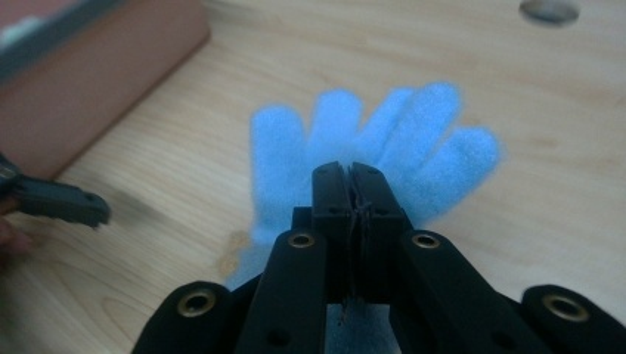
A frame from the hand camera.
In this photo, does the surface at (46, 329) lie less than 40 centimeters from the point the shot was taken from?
Yes

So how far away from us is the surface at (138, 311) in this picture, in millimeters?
Roughly 181 millimeters.

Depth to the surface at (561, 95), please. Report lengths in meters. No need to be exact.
Maybe 0.24 meters.

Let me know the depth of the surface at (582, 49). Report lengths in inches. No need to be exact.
Its depth is about 11 inches.

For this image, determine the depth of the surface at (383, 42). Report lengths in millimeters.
Close to 296 millimeters.

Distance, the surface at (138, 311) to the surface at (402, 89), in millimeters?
About 239 millimeters apart.

